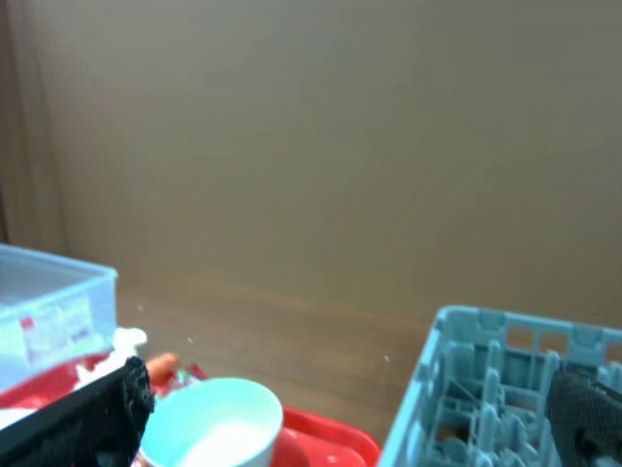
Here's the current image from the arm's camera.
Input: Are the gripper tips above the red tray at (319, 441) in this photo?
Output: yes
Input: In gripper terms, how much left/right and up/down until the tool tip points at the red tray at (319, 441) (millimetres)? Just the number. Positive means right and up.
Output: [-29, -278]
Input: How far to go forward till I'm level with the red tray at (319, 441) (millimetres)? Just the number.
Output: 209
